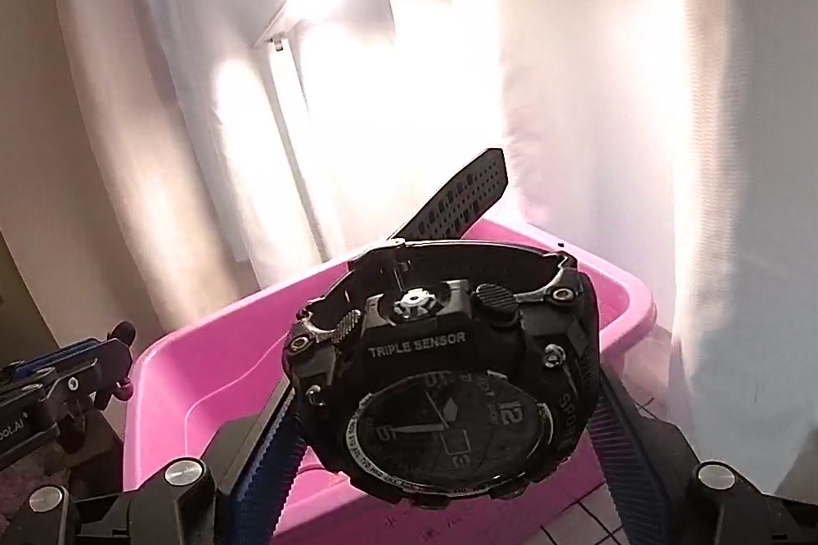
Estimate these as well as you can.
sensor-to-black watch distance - 9.3 cm
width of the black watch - 6.6 cm
